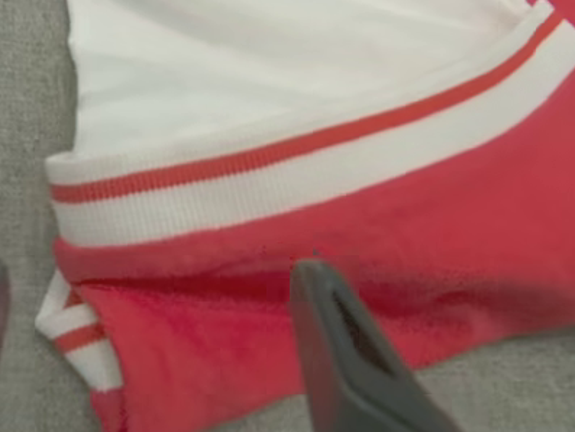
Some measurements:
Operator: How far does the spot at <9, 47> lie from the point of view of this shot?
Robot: Approximately 0.161 metres
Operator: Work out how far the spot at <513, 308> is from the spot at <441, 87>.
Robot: Approximately 0.049 metres
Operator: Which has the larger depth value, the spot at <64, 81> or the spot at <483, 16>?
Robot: The spot at <483, 16>
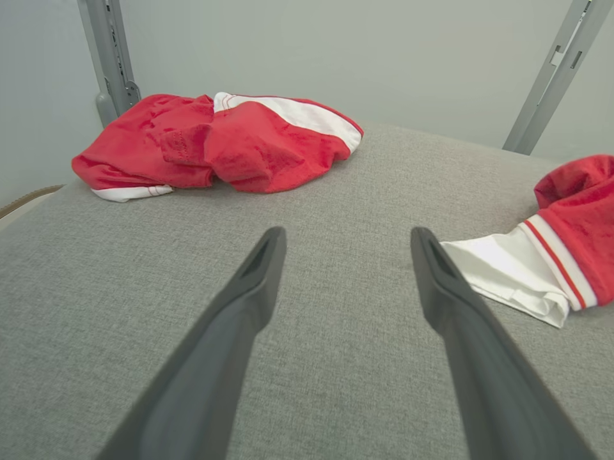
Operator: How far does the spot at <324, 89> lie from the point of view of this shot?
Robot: Approximately 0.736 metres
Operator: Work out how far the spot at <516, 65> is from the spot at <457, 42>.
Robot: Approximately 0.138 metres
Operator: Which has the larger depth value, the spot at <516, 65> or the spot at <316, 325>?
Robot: The spot at <516, 65>
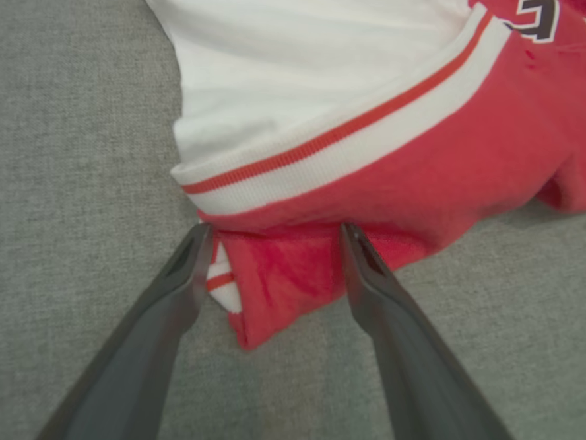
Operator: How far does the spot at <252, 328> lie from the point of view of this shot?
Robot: Approximately 0.098 metres
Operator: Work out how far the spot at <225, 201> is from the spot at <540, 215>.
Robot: Approximately 0.127 metres
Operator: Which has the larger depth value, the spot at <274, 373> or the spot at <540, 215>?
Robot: The spot at <540, 215>
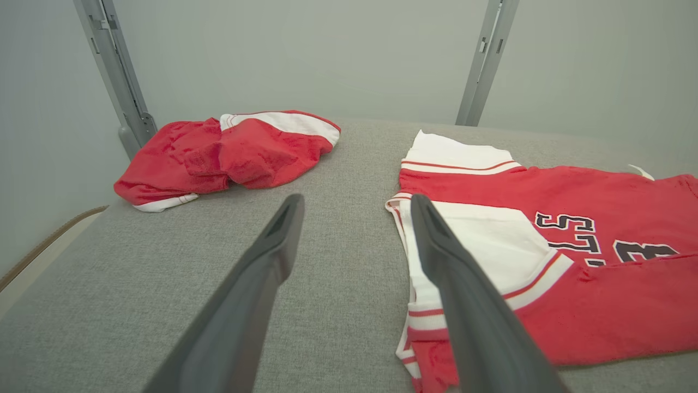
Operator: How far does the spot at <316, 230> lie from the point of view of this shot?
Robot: Approximately 0.258 metres
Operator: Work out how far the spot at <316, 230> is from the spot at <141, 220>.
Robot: Approximately 0.182 metres
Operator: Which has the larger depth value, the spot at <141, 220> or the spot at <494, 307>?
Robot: The spot at <141, 220>
